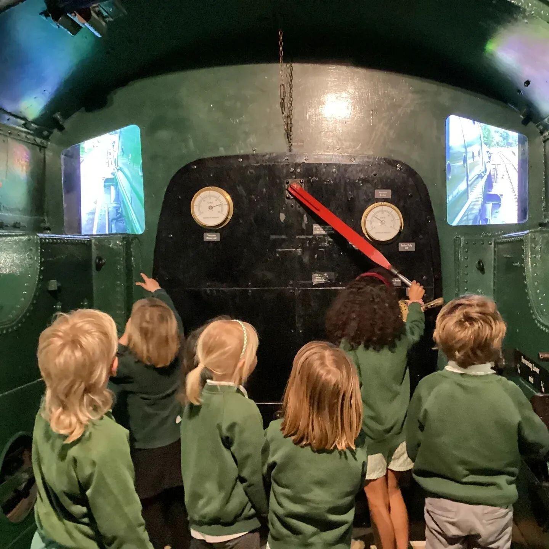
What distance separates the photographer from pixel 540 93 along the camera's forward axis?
9.18ft

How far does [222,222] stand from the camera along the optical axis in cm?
312

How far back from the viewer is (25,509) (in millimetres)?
2240

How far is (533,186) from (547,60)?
91 centimetres

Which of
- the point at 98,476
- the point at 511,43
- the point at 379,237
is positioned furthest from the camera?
the point at 379,237

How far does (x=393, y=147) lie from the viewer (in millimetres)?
3217

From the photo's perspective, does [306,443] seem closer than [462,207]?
Yes

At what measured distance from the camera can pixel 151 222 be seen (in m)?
3.29

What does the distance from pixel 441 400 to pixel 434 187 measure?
1.87 meters

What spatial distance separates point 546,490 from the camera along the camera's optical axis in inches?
81.7

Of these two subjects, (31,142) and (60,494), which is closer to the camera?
(60,494)

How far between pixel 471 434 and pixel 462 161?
2.25 meters

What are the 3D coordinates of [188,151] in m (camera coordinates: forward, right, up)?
(3.28, -0.59, 0.85)

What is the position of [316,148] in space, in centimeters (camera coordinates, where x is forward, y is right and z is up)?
(322, 28, 85)

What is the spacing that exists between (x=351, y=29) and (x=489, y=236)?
1617 millimetres

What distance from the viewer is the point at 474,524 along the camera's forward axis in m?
1.72

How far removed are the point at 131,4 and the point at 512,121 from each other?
8.23ft

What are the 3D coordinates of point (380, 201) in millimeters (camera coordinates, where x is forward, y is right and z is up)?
(3082, 688, 476)

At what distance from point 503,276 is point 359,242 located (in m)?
0.85

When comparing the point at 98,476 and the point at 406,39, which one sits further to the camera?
the point at 406,39

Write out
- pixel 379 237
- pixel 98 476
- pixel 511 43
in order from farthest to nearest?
pixel 379 237
pixel 511 43
pixel 98 476

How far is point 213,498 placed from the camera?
5.30 feet

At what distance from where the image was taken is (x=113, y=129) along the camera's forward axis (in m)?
3.36
